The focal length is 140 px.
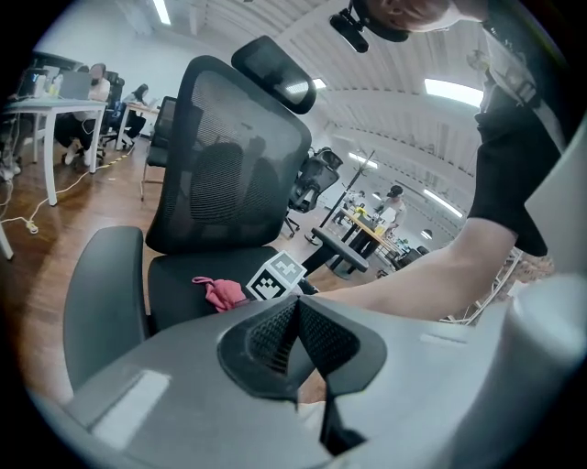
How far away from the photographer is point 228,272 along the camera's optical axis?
0.389 metres

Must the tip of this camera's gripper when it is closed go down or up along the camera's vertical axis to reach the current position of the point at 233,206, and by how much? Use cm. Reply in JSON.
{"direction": "up", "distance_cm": 13.3}

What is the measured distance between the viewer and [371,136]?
9.500ft

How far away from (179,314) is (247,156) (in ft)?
1.400

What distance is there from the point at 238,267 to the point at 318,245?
1.822 m

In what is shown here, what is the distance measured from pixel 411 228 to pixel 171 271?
17.661ft

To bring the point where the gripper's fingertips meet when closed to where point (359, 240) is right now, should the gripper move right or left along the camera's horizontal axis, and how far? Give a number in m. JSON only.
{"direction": "right", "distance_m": 0.753}

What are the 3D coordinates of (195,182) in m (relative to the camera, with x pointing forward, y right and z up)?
(0.284, -0.242, 0.123)

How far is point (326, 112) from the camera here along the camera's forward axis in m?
3.069

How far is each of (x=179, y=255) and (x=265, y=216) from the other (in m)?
0.306

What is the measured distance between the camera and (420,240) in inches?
140.61

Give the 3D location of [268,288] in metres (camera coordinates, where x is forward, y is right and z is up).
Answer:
(0.232, -0.048, -0.097)

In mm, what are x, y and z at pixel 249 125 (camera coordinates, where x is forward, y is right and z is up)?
(321, -127, 300)

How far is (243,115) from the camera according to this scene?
0.296 m

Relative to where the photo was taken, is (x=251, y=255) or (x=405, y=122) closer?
(x=251, y=255)

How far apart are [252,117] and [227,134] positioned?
9.2 cm

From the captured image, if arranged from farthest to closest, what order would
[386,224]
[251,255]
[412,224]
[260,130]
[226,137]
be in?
[412,224] > [386,224] > [251,255] > [260,130] > [226,137]

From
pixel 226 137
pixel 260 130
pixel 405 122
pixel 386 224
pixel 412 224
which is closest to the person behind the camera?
pixel 226 137

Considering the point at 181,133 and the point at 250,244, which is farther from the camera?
the point at 250,244

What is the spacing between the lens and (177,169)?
9.43 inches

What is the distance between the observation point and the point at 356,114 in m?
2.479

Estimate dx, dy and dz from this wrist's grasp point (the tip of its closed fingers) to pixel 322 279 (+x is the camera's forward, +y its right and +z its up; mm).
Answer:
(1384, 292, -471)

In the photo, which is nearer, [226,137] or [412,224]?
[226,137]

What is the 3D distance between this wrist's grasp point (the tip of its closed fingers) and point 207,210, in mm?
352

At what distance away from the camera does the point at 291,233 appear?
6.608 ft

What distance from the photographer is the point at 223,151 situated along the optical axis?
0.303 m

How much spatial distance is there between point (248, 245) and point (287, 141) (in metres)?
0.410
